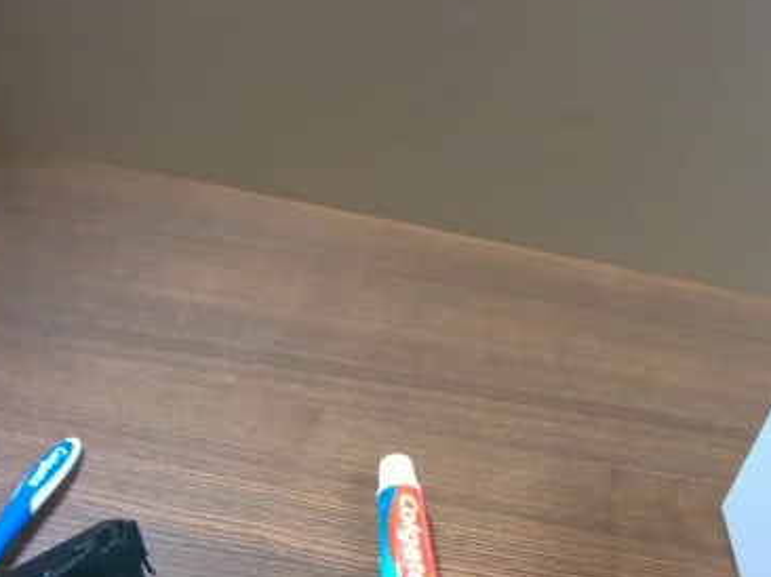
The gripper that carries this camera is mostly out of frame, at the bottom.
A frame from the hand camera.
To line up with the blue toothbrush, the gripper must shift left.
The forward offset of the blue toothbrush from the gripper's fingertips along the gripper's pointing direction is 6.7 inches.
